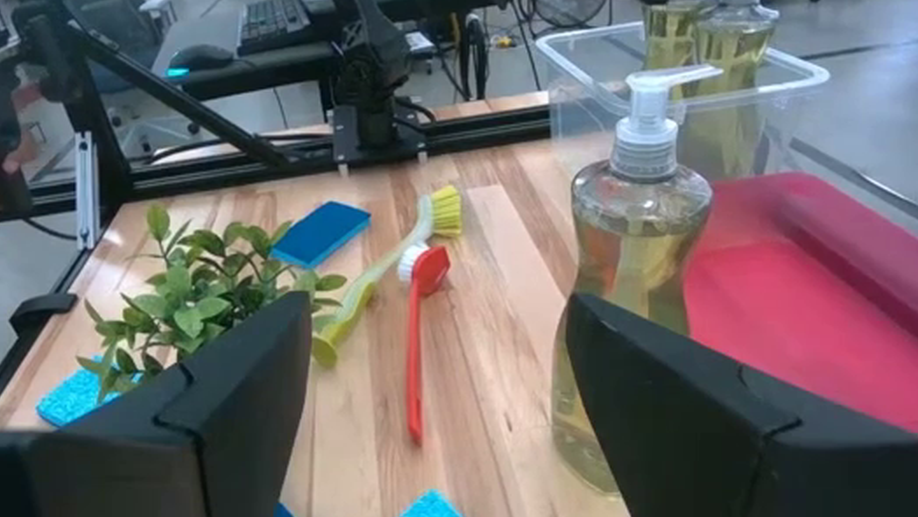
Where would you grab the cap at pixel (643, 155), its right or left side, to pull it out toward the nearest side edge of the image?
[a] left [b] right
b
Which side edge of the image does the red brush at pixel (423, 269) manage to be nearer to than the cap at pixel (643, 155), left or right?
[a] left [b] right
a
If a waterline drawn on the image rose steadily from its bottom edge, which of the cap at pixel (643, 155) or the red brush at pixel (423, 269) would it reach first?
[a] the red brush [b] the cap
a
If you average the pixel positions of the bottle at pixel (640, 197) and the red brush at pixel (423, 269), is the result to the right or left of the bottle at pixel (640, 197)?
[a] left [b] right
a
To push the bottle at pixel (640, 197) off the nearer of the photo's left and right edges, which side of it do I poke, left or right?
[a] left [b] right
a
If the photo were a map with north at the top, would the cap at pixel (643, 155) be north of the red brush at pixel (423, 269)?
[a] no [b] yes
b
